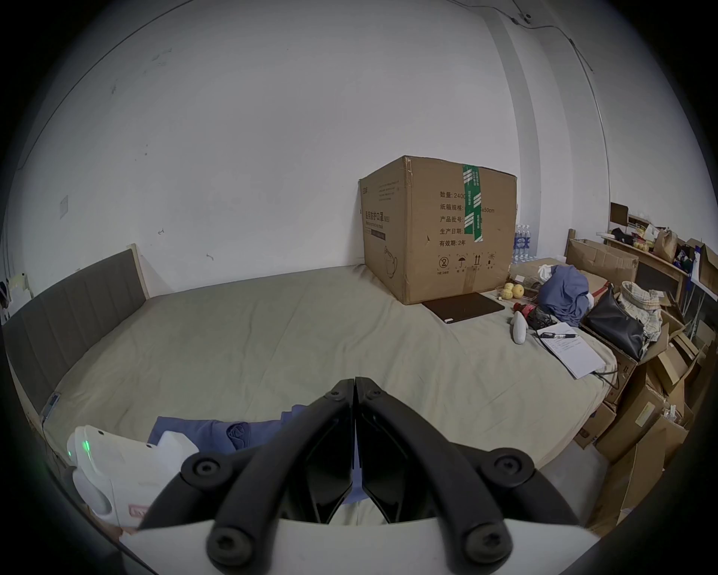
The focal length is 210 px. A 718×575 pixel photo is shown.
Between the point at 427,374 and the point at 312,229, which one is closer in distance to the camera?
the point at 427,374

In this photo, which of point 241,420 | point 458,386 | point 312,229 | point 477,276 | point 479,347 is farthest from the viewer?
point 312,229

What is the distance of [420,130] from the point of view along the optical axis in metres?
1.061

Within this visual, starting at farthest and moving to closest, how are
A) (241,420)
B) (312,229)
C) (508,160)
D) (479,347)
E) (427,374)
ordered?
(508,160)
(312,229)
(479,347)
(427,374)
(241,420)

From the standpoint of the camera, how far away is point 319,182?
106.8 centimetres

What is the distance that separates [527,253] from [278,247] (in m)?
1.815

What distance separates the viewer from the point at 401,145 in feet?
3.550

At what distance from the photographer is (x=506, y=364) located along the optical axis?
1.333 ft

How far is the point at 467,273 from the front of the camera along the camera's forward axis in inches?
29.41

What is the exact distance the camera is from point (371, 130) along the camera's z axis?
1012mm

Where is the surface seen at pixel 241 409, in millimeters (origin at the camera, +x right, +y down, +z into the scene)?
(-231, 238, 333)

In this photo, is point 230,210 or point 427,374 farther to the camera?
point 230,210

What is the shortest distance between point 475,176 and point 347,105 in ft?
2.826

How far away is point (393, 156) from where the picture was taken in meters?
1.101

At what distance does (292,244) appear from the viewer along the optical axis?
1.152 meters

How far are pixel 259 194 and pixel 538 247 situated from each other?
83.71 inches

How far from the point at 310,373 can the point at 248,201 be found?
39.68 inches

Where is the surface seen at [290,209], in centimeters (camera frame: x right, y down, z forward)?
(-38.1, -43.5, 108.2)

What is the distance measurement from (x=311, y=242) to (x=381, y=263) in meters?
0.465

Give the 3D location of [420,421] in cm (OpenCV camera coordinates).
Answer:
(2.2, 4.8, 6.6)

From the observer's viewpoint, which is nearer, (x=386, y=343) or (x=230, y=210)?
(x=386, y=343)

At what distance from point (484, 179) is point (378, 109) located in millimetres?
813

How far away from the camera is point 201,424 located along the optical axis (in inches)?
9.97
